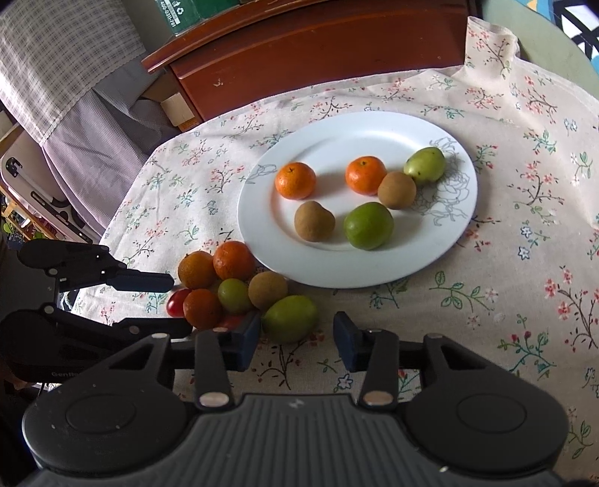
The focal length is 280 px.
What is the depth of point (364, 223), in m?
0.170
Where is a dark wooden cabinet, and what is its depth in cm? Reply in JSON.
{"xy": [318, 49], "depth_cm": 29.4}
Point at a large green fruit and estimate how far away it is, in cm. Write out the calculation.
Pixel: (368, 225)
Edges: (346, 238), (391, 215)
Size in pixels = √((391 − 346)² + (238 − 215)²) = 51 px
Actual size ≈ 3.3 cm
Distance = focal length × actual size ÷ size in pixels = 280 × 3.3 ÷ 51 = 18.1 cm
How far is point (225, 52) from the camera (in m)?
0.303
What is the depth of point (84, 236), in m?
0.719
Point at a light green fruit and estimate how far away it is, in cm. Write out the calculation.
Pixel: (290, 318)
Edges: (268, 336), (313, 302)
Size in pixels = √((313 − 268)² + (336 − 302)²) = 56 px
Actual size ≈ 3.4 cm
Distance = focal length × actual size ÷ size in pixels = 280 × 3.4 ÷ 56 = 17.0 cm
